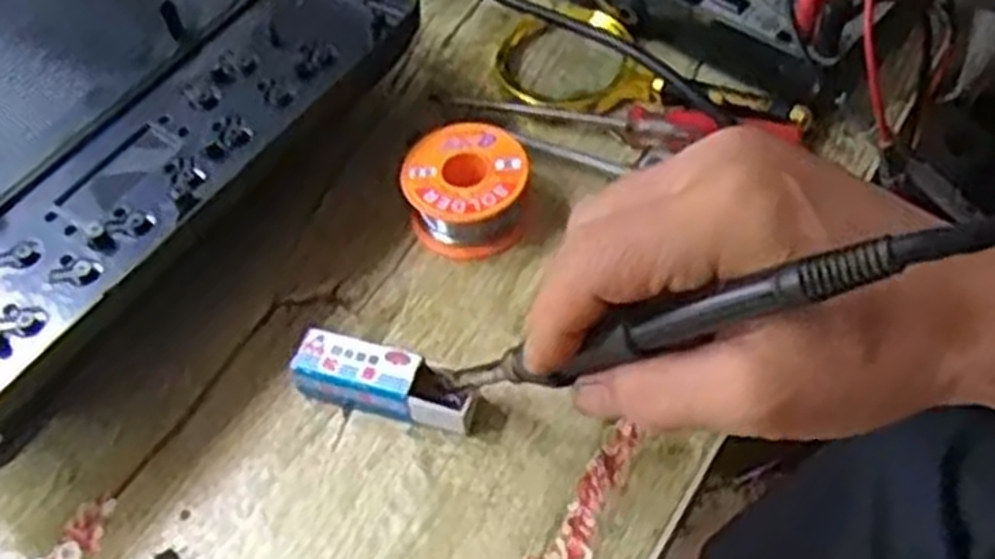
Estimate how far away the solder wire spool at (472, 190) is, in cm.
46.1
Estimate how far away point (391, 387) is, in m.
0.413
